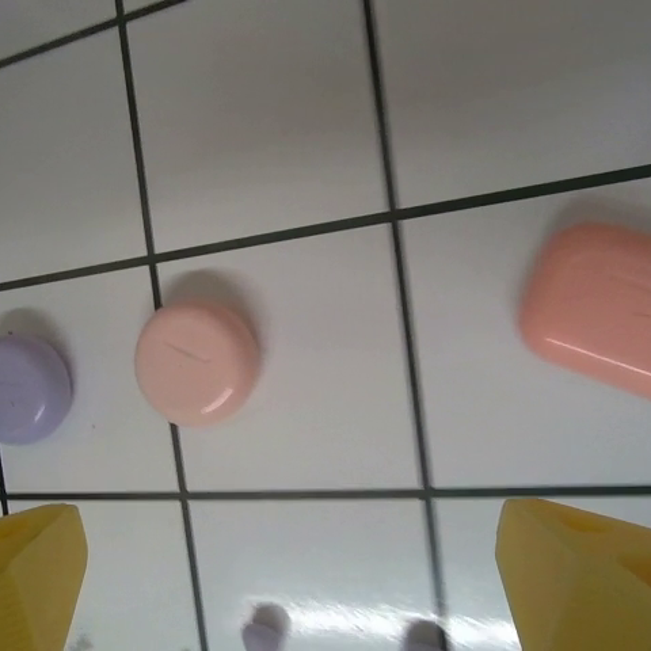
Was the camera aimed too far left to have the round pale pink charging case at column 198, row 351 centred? No.
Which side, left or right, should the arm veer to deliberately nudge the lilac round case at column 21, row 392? Left.
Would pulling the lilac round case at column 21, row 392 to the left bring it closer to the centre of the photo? No.
